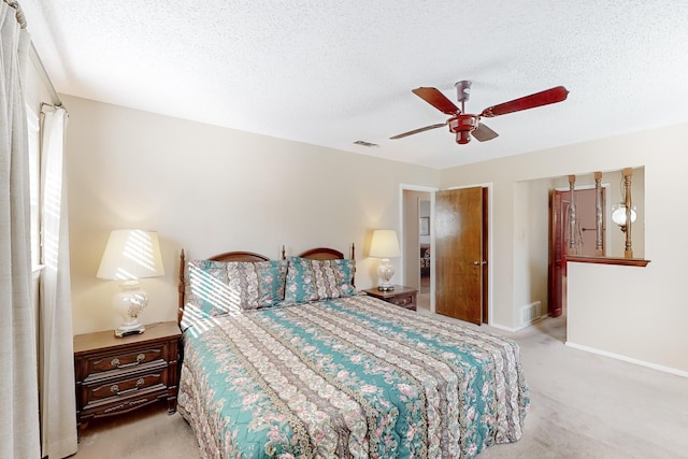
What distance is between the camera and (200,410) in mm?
1777

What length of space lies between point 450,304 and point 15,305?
187 inches

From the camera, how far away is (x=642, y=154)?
320cm

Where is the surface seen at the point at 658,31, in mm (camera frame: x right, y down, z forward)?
(1654, -1041, 1625)

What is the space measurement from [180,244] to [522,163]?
166 inches

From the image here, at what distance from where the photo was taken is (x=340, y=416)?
4.29 ft

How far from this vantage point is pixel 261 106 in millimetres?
2635

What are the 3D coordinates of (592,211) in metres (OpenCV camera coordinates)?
(4.73, -0.35, 5.88)

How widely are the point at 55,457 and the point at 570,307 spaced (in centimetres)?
493

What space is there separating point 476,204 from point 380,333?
300 cm

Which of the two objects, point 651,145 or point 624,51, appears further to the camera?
point 651,145

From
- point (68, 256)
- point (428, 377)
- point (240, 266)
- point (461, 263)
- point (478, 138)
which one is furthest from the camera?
point (461, 263)

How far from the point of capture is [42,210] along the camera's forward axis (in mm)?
1978

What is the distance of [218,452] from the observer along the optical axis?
4.58 ft

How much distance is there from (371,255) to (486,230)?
1815mm

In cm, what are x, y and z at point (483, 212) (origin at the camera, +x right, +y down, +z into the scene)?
(201, -25, 446)

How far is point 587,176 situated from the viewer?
478 centimetres

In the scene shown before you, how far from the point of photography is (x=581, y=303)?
12.1 ft

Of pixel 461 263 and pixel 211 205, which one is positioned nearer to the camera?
pixel 211 205

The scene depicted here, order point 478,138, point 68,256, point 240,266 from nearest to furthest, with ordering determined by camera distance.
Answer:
point 68,256 → point 478,138 → point 240,266

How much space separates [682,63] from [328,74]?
2.23 metres

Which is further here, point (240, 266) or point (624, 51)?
point (240, 266)

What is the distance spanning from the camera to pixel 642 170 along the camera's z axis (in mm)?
4043
